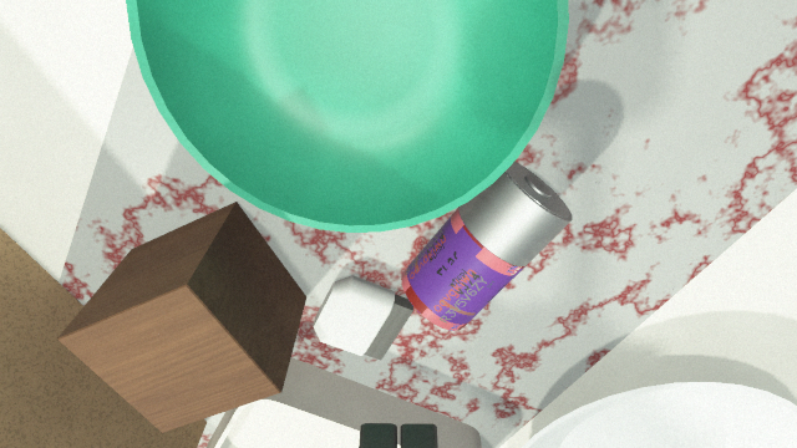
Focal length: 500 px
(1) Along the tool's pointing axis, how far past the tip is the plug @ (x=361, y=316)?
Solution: Ignoring sideways offset, the plug @ (x=361, y=316) is ahead of the fingertips along the gripper's pointing direction by 8.3 centimeters.
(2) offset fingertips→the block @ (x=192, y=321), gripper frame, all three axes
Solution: To land the fingertips on the block @ (x=192, y=321), translate the gripper 6.7 centimeters to the left, 0.0 centimeters up and 4.1 centimeters forward.
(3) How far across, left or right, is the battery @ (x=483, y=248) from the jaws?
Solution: Measured sideways from the fingers, the position of the battery @ (x=483, y=248) is 2.9 centimeters to the right.
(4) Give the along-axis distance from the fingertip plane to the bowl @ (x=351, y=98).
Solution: In the pointing direction, the distance still to close between the jaws and the bowl @ (x=351, y=98) is 9.0 centimeters.
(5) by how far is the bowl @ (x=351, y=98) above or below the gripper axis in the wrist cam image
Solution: In the wrist camera image, the vertical offset of the bowl @ (x=351, y=98) from the gripper's pointing line is 5.9 centimeters up.
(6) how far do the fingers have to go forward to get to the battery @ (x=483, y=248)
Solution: Moving straight along its axis, the tool tip reaches the level of the battery @ (x=483, y=248) after 6.3 centimeters.
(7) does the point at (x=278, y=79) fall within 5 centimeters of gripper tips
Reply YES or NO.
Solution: NO
